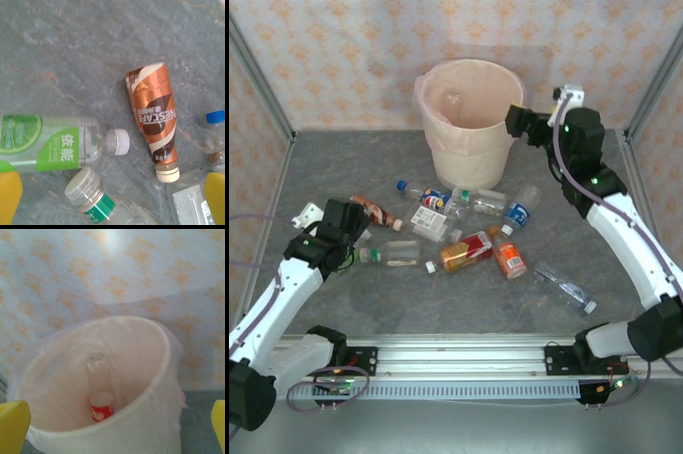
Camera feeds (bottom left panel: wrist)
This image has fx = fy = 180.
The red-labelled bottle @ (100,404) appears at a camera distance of 439 mm.
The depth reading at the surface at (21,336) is 620 mm.
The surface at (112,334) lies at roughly 419 mm from the camera.
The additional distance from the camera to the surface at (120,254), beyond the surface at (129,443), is 158 mm.
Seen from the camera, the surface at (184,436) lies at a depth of 437 mm.
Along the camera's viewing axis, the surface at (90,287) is 443 mm out.
